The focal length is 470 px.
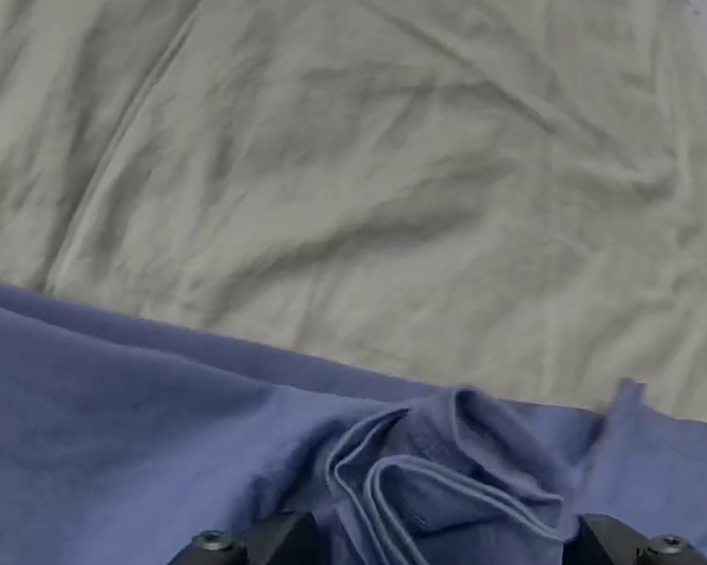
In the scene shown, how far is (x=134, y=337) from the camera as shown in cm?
13.3

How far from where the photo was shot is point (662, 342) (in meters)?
0.281

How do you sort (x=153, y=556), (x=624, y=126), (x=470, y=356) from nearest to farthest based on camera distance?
(x=153, y=556)
(x=470, y=356)
(x=624, y=126)

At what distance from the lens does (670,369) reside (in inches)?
10.99

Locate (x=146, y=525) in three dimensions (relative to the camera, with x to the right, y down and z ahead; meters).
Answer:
(-0.064, 0.069, 0.121)

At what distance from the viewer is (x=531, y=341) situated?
0.702 feet

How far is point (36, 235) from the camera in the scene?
0.124 meters

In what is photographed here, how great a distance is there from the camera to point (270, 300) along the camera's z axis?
161mm

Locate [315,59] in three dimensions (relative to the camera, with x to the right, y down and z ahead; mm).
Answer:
(-19, -95, 189)

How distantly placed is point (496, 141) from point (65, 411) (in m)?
0.224

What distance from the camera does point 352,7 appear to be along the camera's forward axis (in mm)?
206

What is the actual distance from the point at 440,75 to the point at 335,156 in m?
0.085

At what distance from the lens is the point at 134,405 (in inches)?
5.08

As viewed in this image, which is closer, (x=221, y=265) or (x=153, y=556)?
(x=153, y=556)

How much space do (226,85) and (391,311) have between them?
0.107m

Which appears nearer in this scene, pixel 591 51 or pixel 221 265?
pixel 221 265

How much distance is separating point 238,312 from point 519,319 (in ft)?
0.428

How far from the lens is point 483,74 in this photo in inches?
9.54

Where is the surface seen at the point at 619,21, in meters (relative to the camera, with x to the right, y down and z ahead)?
(0.266, -0.286, 0.398)

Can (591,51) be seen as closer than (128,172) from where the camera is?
No

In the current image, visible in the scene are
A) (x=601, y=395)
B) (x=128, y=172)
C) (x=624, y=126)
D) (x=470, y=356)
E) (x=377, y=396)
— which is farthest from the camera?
(x=624, y=126)

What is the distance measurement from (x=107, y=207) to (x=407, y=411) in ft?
0.387

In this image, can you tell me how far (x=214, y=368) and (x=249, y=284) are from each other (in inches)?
1.22
